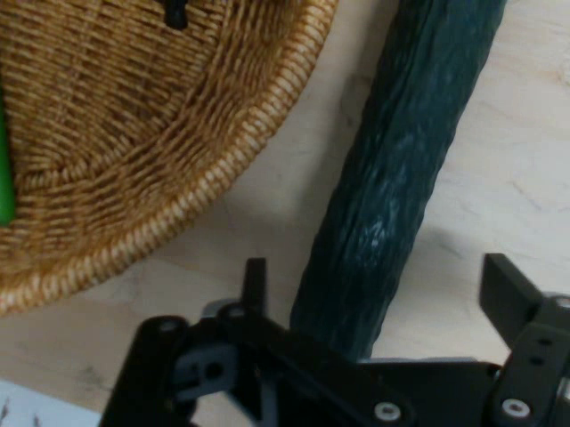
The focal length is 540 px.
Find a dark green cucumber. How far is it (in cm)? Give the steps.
Location: (440, 39)
Edge pixels: (350, 150), (434, 182)
Size in the image = sqrt((434 - 350)^2 + (182 - 150)^2) = 90 px
Real size: about 3.2 cm
Depth = focal length * real size / size in the image = 540 * 3.2 / 90 = 19.2 cm
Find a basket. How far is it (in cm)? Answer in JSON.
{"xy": [137, 117], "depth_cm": 21.7}
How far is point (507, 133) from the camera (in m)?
0.21
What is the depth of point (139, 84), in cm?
21.8
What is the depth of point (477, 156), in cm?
21.0
